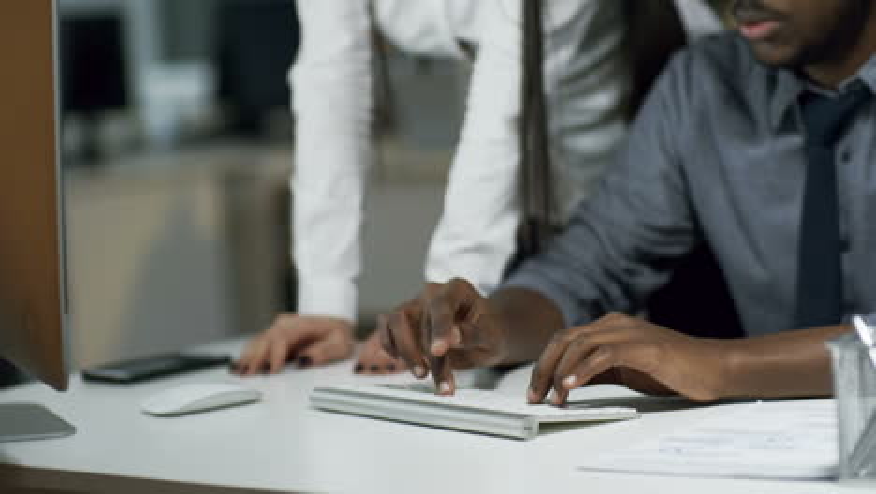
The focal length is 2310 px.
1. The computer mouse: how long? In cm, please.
Approx. 11 cm.
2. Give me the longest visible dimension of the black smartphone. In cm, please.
Approx. 15 cm.
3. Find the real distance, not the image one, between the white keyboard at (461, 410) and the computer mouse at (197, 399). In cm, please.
Approx. 28 cm.
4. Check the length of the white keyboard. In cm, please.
Approx. 27 cm.
